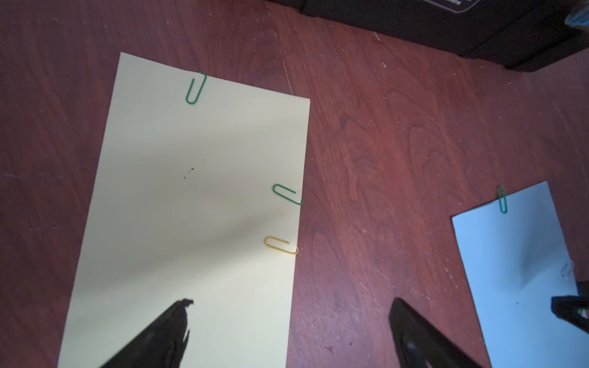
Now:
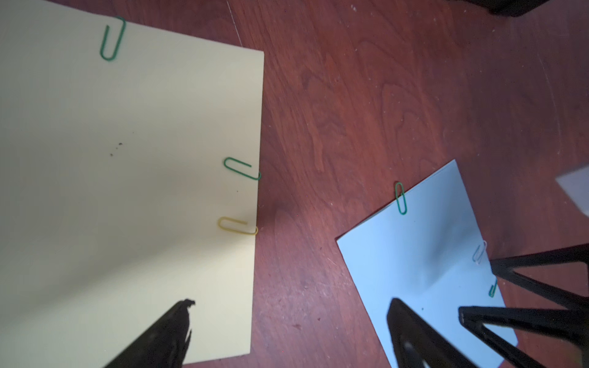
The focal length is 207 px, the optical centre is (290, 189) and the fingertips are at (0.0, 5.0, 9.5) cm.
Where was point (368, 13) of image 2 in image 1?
[396, 69]
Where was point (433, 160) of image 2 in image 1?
[458, 196]
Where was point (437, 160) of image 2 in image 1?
[462, 196]
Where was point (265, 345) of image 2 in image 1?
[300, 365]
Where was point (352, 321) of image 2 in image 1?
[383, 349]
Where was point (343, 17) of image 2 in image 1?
[375, 72]
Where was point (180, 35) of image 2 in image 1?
[246, 85]
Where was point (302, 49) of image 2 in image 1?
[340, 97]
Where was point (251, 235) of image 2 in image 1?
[292, 254]
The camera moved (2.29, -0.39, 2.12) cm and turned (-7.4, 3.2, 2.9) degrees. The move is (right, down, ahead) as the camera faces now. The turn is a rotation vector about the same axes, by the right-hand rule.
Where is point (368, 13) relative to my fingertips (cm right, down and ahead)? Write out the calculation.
Match in image 1: (396, 69)
Lens distortion: small, but non-square pixels can throw off triangulation
Estimated depth ≈ 18.1 cm
Right of the camera ≈ 6.9 cm
Down from the camera ≈ -14.5 cm
Offset = (right, down, depth) - fingertips = (6.9, -14.5, 18.1) - (0.0, 5.0, 9.5) = (6.9, -19.5, 8.6) cm
Between the fingers? no
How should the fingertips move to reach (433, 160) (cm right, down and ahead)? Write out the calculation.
Match in image 1: (458, 196)
Lens distortion: small
Without the rotation = (458, 196) rotated by (7.4, -3.2, -2.9) degrees = (440, 162)
Shift in x = 440 - 433 = 7 px, too small to triangulate
Estimated depth ≈ 20.0 cm
Right of the camera ≈ 13.9 cm
Down from the camera ≈ -2.6 cm
Offset = (right, down, depth) - fingertips = (13.9, -2.6, 20.0) - (0.0, 5.0, 9.5) = (13.9, -7.6, 10.5) cm
Between the fingers? no
